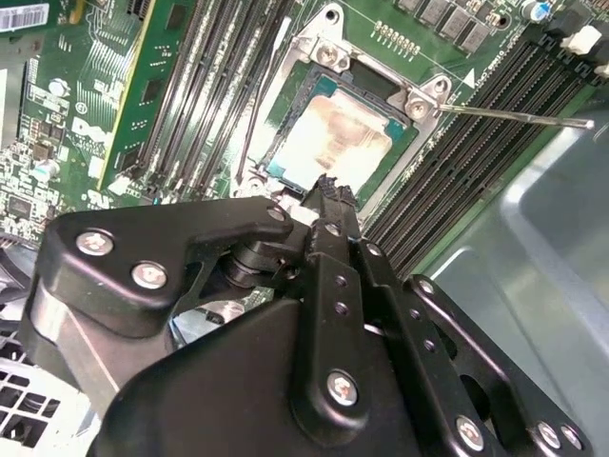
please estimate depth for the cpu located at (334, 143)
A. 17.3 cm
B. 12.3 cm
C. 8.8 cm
A
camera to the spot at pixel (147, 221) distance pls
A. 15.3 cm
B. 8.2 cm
B
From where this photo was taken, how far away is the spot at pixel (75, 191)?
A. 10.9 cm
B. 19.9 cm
B
